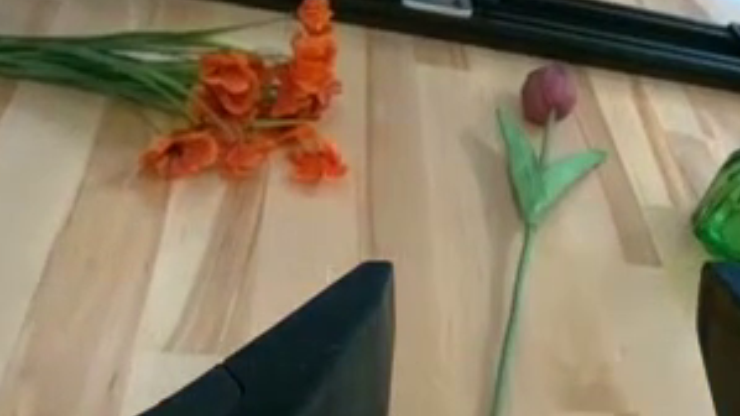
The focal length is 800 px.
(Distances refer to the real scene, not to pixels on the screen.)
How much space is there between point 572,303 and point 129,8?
0.326 meters

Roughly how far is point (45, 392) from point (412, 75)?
0.294 metres

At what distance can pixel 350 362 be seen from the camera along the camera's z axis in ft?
0.264

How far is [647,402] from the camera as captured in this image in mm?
365

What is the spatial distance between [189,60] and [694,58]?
0.373 meters

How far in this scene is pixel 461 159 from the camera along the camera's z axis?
1.546 ft

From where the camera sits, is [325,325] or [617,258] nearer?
[325,325]

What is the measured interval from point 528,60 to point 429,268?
23.0cm

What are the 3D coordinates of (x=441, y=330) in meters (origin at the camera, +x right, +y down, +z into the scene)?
(0.035, 0.057, 0.377)

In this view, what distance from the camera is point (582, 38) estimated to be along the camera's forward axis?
1.884 ft

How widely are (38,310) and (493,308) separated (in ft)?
0.647

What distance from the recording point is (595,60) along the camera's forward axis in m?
0.578

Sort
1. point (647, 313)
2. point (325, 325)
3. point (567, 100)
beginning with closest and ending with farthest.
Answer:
point (325, 325) < point (647, 313) < point (567, 100)

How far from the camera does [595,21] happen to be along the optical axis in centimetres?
61.2

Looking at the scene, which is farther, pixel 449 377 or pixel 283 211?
pixel 283 211

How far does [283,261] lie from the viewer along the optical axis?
39.1 centimetres

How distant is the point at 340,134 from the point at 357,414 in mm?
388

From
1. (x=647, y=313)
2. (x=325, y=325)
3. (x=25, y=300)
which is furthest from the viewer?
(x=647, y=313)

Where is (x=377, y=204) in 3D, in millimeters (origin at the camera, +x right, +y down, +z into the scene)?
(6, -2, 432)

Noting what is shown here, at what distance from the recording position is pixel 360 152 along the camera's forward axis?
46.0 cm

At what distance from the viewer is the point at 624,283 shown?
1.380 feet

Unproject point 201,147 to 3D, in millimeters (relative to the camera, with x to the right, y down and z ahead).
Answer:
(-82, -31, 421)

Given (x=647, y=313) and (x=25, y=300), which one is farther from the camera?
(x=647, y=313)
